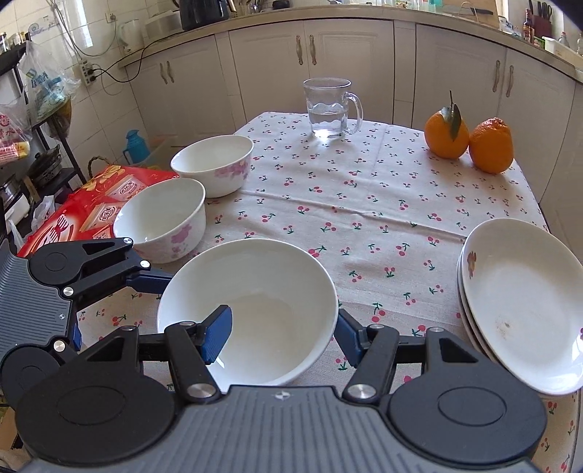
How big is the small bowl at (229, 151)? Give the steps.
Real span ≈ 8.1 cm
Edge pixels: (185, 177), (250, 155)
Span in pixels = √((250 - 185)² + (177 - 155)²) = 69 px
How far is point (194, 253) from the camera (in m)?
0.28
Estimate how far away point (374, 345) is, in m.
0.08
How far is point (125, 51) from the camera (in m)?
1.16
